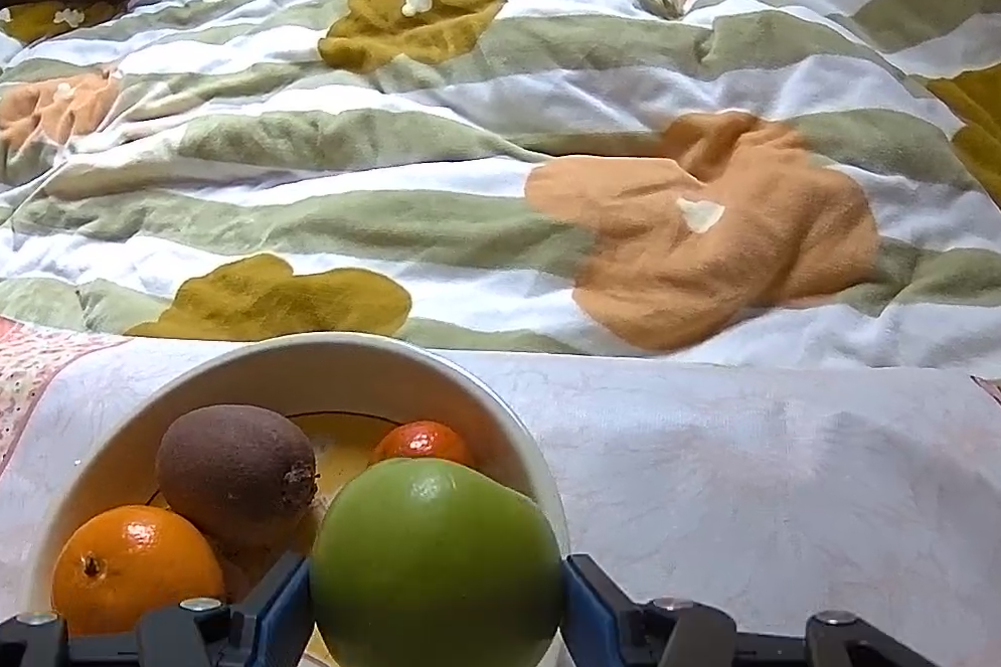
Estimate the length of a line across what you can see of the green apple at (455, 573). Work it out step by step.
Real size ≈ 4.3 cm
Opposite edges: (311, 588), (560, 563)
Apparent size = √((560 - 311)² + (588 - 563)²) = 250 px
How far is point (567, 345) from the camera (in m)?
0.511
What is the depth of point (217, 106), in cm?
84.9
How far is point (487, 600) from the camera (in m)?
0.117
